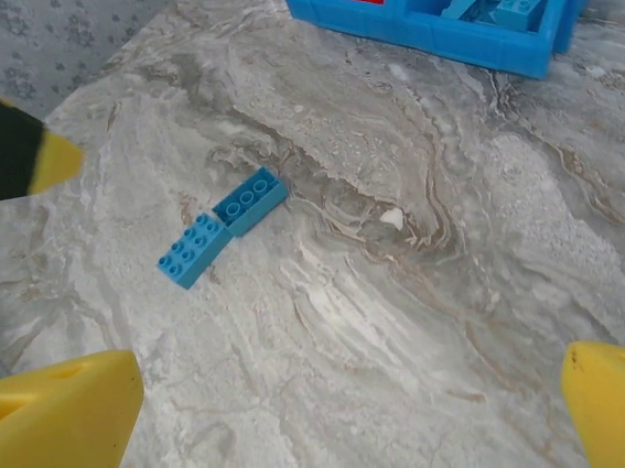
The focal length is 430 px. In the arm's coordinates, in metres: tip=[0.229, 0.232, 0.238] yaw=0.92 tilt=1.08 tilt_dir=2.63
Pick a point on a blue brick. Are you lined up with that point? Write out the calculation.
Blue brick: at (248, 204)
Where the gripper would land if lowered straight down: (443, 456)
Gap right in the image: about -0.143 m
Gap up in the image: about 0.201 m
Image right, in the arm's axes = (cos(yaw), sin(yaw)) = (cos(0.92), sin(0.92)) = (0.606, 0.796)
Image up, in the arm's axes = (-sin(yaw), cos(yaw)) = (-0.796, 0.606)
Move = gap right * image right + gap up * image up = -0.143 * (0.606, 0.796) + 0.201 * (-0.796, 0.606) = (-0.247, 0.008) m
New position = tip + move = (0.229, 0.232) + (-0.247, 0.008) = (-0.018, 0.240) m
Distance to move = sqrt((-0.247)^2 + 0.008^2) = 0.247 m
Lined up (within 0.02 m)? 0.247 >= 0.02, so no
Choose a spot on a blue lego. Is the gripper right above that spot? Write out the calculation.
Blue lego: at (466, 6)
Where the gripper would land if lowered straight down: (443, 456)
Gap right in the image: about 0.083 m
Gap up in the image: about 0.389 m
Image right, in the arm's axes = (cos(yaw), sin(yaw)) = (cos(0.92), sin(0.92)) = (0.606, 0.796)
Image up, in the arm's axes = (-sin(yaw), cos(yaw)) = (-0.796, 0.606)
Move = gap right * image right + gap up * image up = 0.083 * (0.606, 0.796) + 0.389 * (-0.796, 0.606) = (-0.259, 0.302) m
New position = tip + move = (0.229, 0.232) + (-0.259, 0.302) = (-0.030, 0.534) m
Distance to move = sqrt((-0.259)^2 + 0.302^2) = 0.398 m
Lined up (within 0.02 m)? 0.398 >= 0.02, so no
